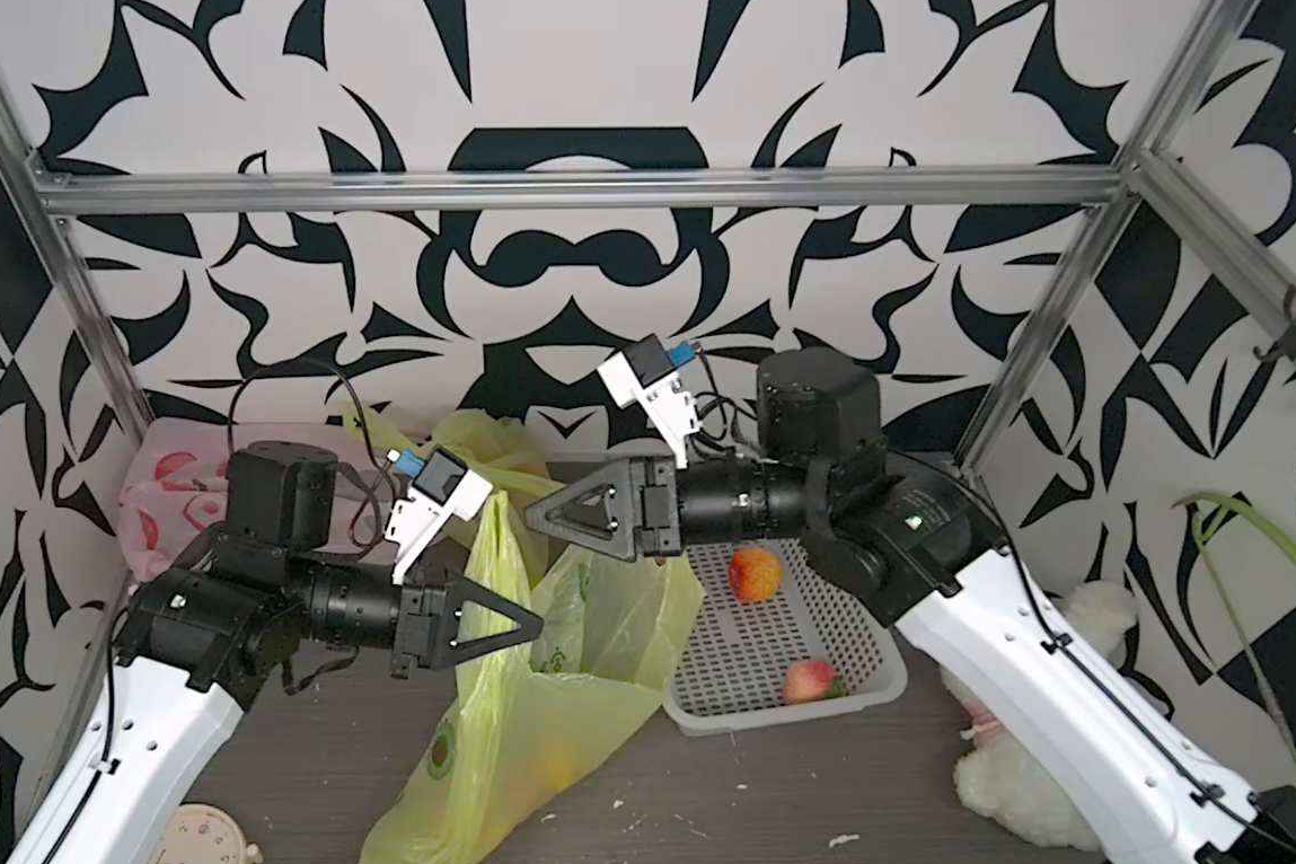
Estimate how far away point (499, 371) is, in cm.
116.0
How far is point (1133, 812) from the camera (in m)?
0.430
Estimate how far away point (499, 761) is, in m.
0.624
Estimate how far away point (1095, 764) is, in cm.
43.7
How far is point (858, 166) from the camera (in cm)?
95.4
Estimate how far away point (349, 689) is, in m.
0.597
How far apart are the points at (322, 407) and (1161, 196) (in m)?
1.008
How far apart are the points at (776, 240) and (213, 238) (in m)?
0.670
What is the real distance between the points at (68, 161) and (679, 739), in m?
0.927
